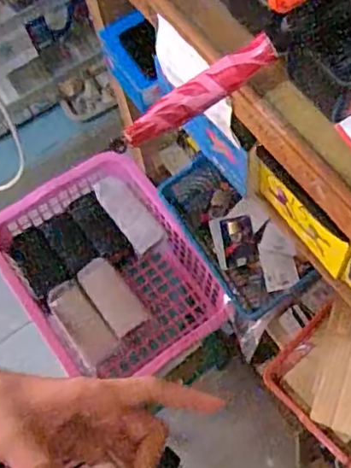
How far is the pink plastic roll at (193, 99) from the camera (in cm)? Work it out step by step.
Opposite edges: (113, 148), (273, 46)
Real size ≈ 13.4 cm
Apparent size = sqrt((273 - 113)^2 + (148 - 46)^2) = 190 px
Focal length ≈ 580 px
Depth = focal length * real size / apparent size = 580 * 13.4 / 190 = 40.9 cm
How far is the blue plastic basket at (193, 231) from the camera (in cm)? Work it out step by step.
Opposite edges: (178, 171), (276, 305)
Real size ≈ 28.2 cm
Apparent size = sqrt((276 - 178)^2 + (305 - 171)^2) = 166 px
Depth = focal length * real size / apparent size = 580 * 28.2 / 166 = 98.5 cm
